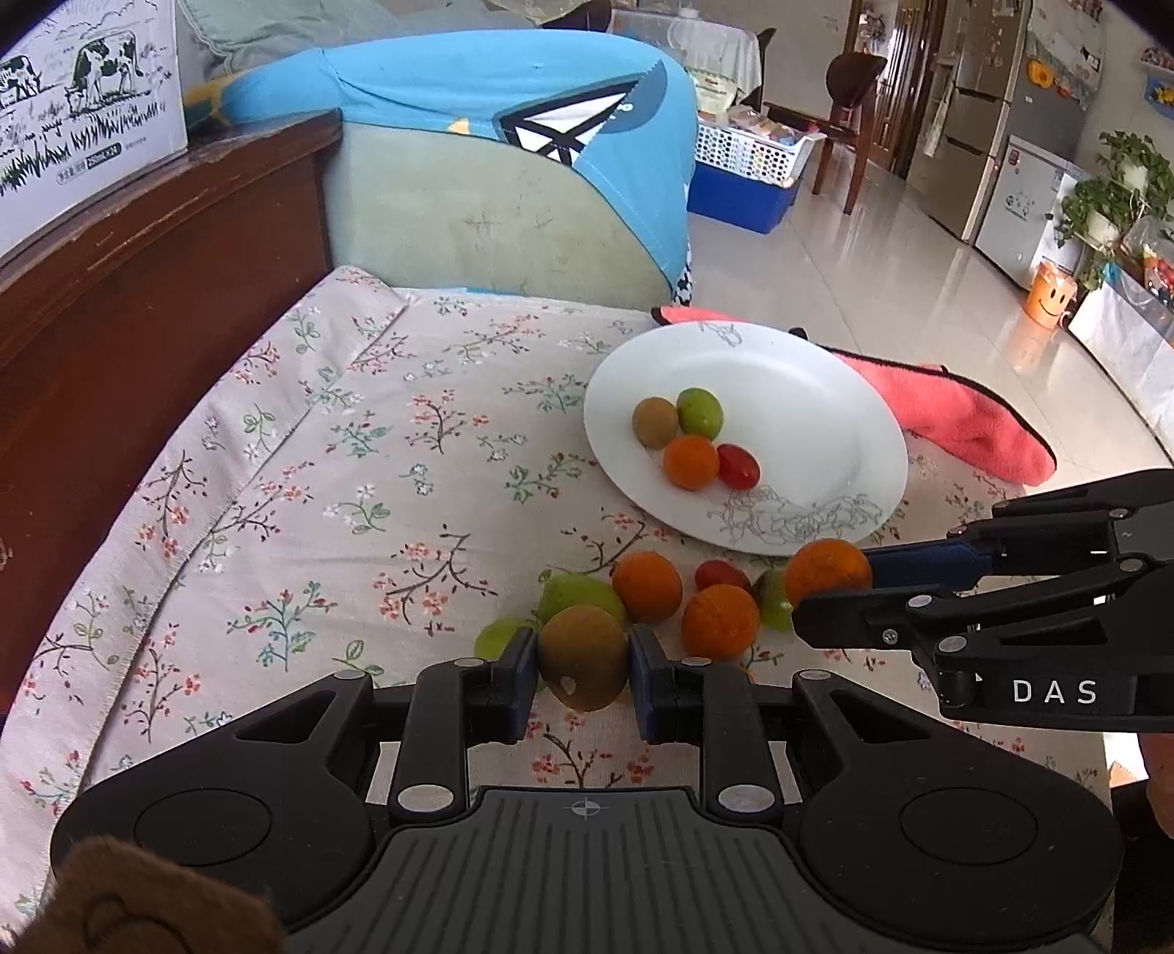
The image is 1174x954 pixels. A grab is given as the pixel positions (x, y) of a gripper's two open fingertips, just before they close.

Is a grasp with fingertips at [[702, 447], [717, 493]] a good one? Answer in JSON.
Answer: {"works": true}

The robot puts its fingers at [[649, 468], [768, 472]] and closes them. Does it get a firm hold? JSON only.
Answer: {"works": true}

